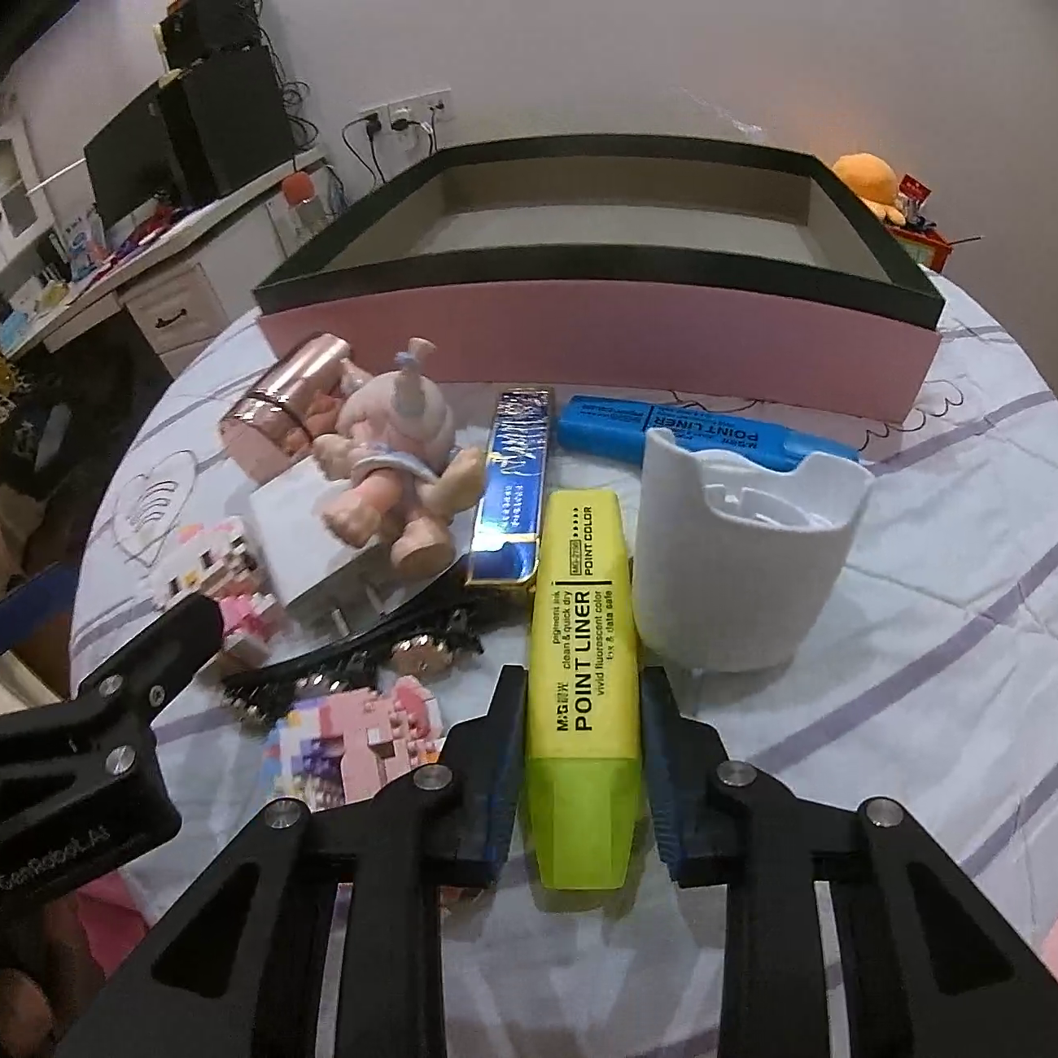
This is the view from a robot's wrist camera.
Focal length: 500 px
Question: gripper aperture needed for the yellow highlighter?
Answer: 2.5 cm.

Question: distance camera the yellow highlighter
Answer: 10.2 cm.

